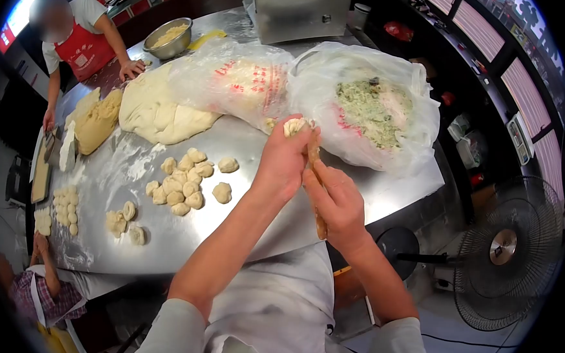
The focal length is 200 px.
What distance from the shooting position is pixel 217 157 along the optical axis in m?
0.519

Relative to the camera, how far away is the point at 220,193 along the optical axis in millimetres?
471

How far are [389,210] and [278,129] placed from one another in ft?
1.245

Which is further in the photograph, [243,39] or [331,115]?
[243,39]

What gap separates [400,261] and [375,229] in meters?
0.329

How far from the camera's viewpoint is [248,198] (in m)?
0.267

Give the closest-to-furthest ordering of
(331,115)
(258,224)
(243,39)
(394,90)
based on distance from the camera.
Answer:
(258,224) < (331,115) < (394,90) < (243,39)

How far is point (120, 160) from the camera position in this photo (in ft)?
1.695

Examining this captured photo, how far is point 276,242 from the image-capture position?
1.520 ft

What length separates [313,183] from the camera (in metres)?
0.285

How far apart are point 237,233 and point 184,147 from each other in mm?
388

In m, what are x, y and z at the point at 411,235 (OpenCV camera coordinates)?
(1.029, 0.483, 1.291)

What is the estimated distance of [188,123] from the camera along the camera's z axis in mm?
510

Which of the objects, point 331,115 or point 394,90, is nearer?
point 331,115

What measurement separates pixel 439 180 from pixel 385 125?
0.297 meters

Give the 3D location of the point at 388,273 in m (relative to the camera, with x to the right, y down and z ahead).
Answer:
(0.195, 0.180, 0.295)

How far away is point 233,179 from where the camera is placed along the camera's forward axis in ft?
1.656

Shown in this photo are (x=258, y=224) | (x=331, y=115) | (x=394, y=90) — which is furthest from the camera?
(x=394, y=90)

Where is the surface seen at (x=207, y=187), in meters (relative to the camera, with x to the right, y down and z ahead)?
(-0.195, 0.030, 0.493)

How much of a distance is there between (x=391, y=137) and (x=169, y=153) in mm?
615

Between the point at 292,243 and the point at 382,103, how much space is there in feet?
1.356

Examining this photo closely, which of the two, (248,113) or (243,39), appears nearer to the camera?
(248,113)

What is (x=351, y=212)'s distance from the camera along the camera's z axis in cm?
26.8
